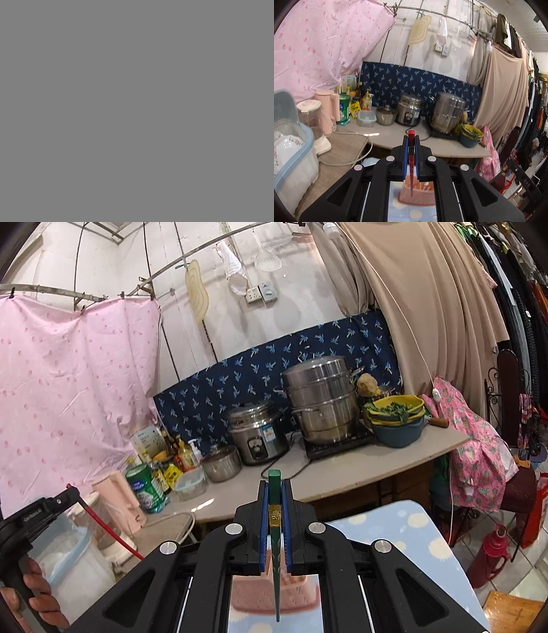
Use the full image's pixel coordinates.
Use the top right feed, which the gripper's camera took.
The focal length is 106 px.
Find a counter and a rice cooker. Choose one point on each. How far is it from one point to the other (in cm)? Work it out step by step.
Counter: at (393, 134), depth ≈ 75.9 cm
Rice cooker: at (409, 109), depth ≈ 87.6 cm
Offset in the image plane ≈ 22.1 cm
Depth offset = 87.6 - 75.9 = 11.7 cm
Total distance = sqrt(offset in the image plane^2 + depth offset^2) = sqrt(22.1^2 + 11.7^2) = 25.0 cm
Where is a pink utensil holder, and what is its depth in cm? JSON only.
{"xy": [417, 194], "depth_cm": 27.6}
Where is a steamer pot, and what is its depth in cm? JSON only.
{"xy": [447, 112], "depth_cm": 80.0}
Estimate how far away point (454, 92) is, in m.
1.128
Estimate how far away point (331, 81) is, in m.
0.597
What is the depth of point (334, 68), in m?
0.575
